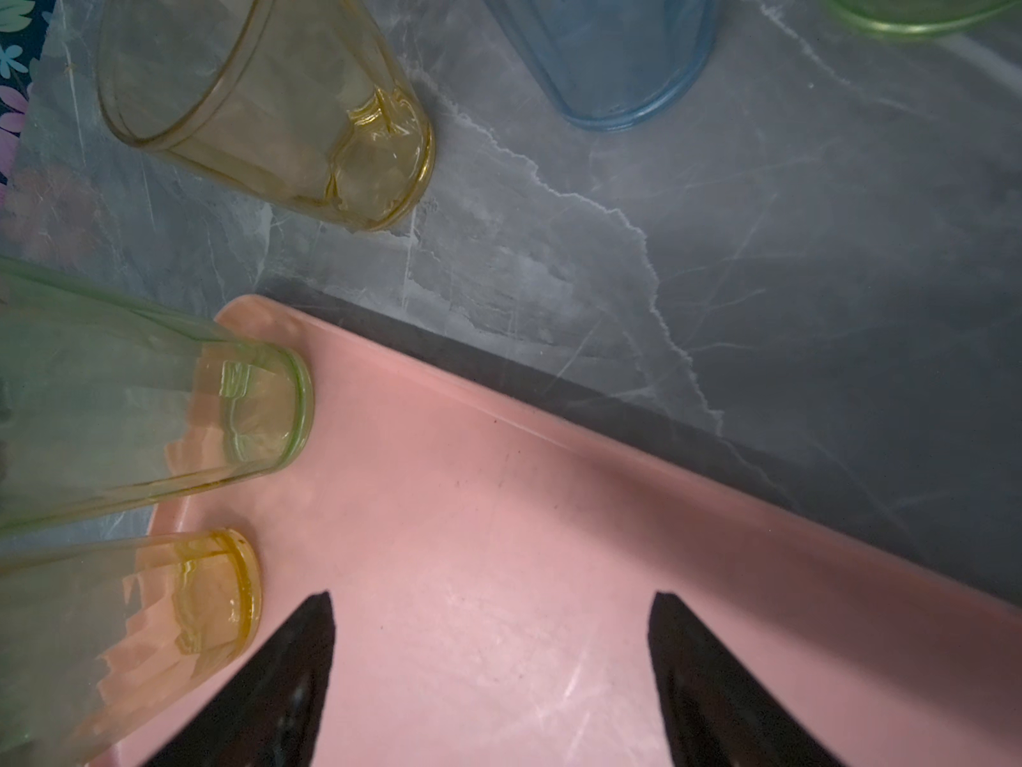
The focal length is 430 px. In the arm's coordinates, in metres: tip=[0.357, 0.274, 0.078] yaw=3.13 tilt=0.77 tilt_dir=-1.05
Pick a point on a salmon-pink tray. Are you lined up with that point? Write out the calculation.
Salmon-pink tray: at (490, 536)
Going straight down, the gripper lands at: (560, 556)
Gap right in the picture ≈ -0.026 m
Gap up in the picture ≈ 0.004 m
Picture right, in the arm's axes = (cos(yaw), sin(yaw)) = (cos(3.13), sin(3.13)) = (-1.000, 0.012)
Picture up, in the arm's axes = (-sin(yaw), cos(yaw)) = (-0.012, -1.000)
Move = gap right × picture right + gap up × picture up = -0.026 × (-1.000, 0.012) + 0.004 × (-0.012, -1.000) = (0.026, -0.004) m
New position = tip + move = (0.357, 0.274) + (0.026, -0.004) = (0.383, 0.270) m
Length of the move = √(0.026² + (-0.004)²) = 0.026 m
Lined up (within 0.02 m)? 0.026 ≥ 0.02, so no
